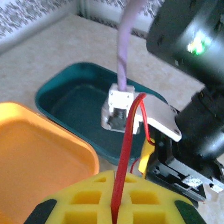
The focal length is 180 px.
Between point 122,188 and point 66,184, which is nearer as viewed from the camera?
point 122,188

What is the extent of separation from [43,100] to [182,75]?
14.05 inches

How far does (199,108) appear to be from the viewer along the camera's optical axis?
0.16m

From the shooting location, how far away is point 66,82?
418mm

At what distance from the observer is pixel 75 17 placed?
0.68 m

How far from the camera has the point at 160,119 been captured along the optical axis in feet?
0.56

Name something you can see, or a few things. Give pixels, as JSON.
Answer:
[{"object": "lilac harness cable", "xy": [123, 51]}]

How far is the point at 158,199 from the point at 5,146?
366mm

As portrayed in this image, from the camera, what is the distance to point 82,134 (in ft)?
1.22

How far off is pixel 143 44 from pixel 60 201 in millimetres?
583

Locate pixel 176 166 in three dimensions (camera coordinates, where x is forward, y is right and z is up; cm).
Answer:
(15.0, 5.3, -4.5)

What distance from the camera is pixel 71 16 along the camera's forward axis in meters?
0.69

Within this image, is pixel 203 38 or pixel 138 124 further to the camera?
pixel 138 124

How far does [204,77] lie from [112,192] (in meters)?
0.10

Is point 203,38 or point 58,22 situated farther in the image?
point 58,22

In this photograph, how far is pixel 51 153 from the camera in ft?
1.14

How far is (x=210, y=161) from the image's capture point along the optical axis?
16.9 centimetres

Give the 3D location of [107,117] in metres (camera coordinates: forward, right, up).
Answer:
(0.175, -0.004, -0.005)
